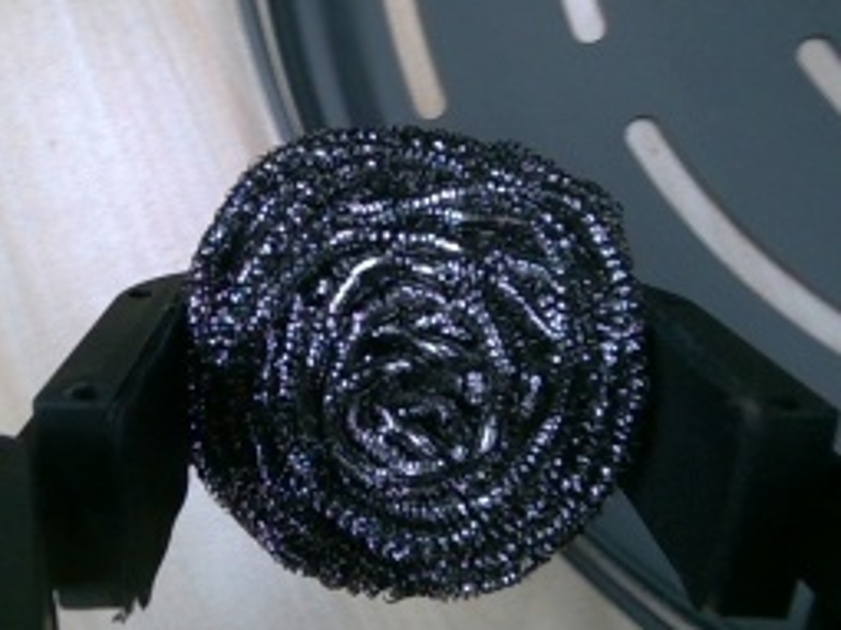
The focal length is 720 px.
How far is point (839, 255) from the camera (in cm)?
15.9
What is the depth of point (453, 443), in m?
0.066
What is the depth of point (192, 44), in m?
0.182
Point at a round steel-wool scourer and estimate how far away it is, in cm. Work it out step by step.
Pixel: (420, 364)
Edges: (417, 130), (417, 595)
Size in pixels = 595 − 130 = 465 px
True size ≈ 4.6 cm
Depth = focal length × true size / size in pixels = 720 × 4.6 / 465 = 7.1 cm
